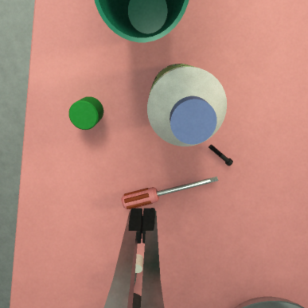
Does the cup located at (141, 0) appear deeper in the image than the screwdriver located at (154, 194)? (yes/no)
No.
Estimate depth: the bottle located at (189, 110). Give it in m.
0.155
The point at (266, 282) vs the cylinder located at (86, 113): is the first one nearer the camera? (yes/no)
No.
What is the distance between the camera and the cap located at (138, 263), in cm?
36.7
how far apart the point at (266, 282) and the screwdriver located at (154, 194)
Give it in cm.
25.9
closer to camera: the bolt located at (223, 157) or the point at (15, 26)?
bolt located at (223, 157)
